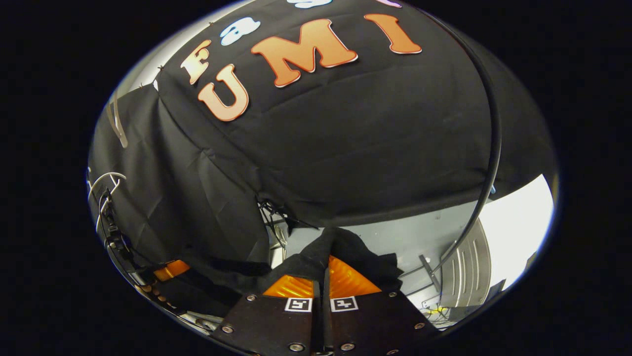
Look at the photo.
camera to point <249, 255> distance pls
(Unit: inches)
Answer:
38.7 inches.
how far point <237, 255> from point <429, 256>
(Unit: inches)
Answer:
52.1 inches.
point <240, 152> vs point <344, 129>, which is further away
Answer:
Point <240, 152>.
